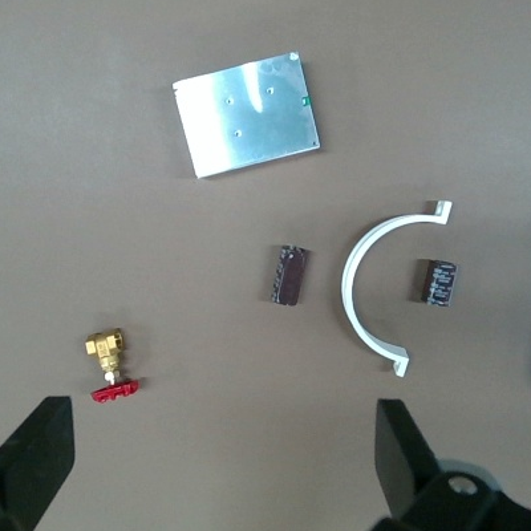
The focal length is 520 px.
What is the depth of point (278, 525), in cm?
61.8
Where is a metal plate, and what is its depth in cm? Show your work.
Pixel: (247, 114)
Edges: (185, 130), (310, 99)
Apparent span = √((310 - 185)² + (130 - 99)²) = 129 px
Actual span ≈ 13.0 cm
Distance from the camera = focal length · actual span / apparent span = 520 · 13.0 / 129 = 52.4 cm
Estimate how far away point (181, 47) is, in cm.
54.9
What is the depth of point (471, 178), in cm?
56.7
